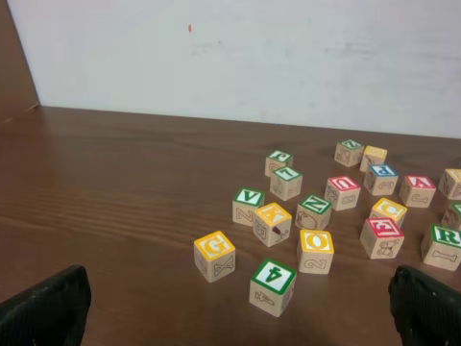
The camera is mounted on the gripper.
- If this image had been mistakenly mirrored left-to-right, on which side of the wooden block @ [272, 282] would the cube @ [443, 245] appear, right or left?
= left
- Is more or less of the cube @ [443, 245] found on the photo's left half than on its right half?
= less
